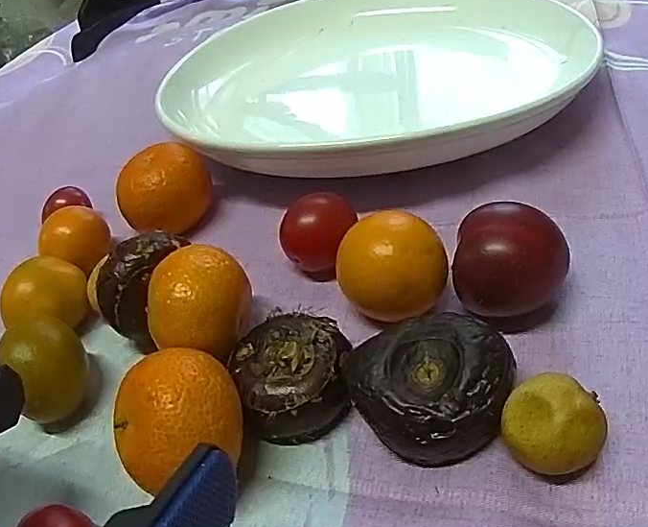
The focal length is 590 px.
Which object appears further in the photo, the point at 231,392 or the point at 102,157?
the point at 102,157

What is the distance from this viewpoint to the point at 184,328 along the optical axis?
7.25 inches

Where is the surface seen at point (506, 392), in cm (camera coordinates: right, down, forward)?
(4.9, 3.5, 15.2)

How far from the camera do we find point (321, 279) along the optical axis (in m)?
0.23

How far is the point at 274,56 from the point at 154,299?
0.855 feet

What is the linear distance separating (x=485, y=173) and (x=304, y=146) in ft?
0.28

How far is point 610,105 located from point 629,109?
0.48 inches

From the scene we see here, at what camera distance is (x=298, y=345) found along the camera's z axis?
178 mm

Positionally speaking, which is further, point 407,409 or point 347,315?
point 347,315

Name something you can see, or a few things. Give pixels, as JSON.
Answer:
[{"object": "glossy white oval plate", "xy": [551, 76]}]

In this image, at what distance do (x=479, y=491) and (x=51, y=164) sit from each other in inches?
13.68

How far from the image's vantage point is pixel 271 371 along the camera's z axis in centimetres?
17.4

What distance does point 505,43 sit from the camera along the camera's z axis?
34.8 centimetres

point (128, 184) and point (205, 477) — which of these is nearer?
point (205, 477)

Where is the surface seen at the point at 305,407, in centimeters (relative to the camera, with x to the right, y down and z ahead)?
(-0.6, 4.1, 16.8)

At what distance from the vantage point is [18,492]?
18.3 centimetres

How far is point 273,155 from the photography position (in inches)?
9.55

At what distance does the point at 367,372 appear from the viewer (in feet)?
0.53
